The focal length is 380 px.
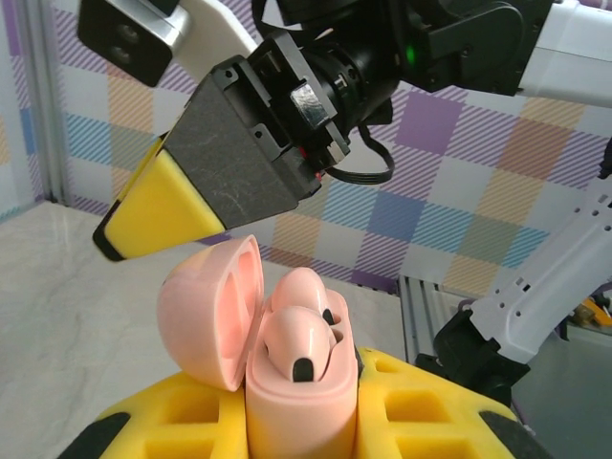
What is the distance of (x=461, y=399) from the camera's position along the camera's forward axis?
0.210 ft

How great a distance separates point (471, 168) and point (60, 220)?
0.743 metres

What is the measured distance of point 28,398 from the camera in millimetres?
393

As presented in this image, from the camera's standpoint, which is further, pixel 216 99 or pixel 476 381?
pixel 476 381

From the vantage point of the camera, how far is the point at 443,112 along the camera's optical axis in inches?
24.01

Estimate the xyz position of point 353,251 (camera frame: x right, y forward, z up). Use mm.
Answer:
(105, 751, -42)

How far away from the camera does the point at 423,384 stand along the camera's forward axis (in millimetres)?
69

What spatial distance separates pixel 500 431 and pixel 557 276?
1.196 feet

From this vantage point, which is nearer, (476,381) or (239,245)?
(239,245)

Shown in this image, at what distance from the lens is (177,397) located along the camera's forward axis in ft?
0.220

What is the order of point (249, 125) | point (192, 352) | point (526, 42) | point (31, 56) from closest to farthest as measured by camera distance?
point (192, 352), point (249, 125), point (526, 42), point (31, 56)

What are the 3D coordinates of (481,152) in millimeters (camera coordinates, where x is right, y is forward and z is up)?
(304, 627, 131)

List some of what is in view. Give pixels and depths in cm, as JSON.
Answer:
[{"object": "open pink case", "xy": [301, 422], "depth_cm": 5.8}]

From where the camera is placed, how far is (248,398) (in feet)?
0.203

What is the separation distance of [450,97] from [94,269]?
24.80 inches

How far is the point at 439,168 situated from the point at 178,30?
576 millimetres

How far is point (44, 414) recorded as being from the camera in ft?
1.253

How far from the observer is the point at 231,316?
69 millimetres
